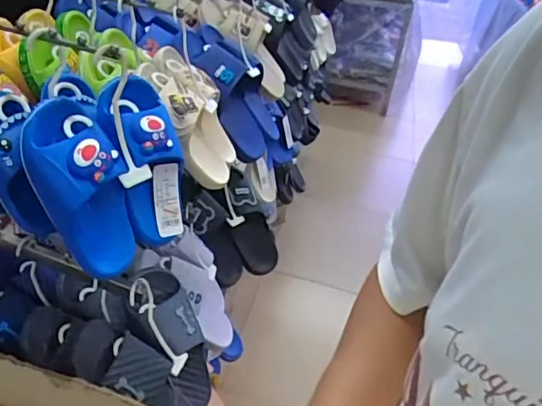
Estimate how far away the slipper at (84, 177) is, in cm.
59.6
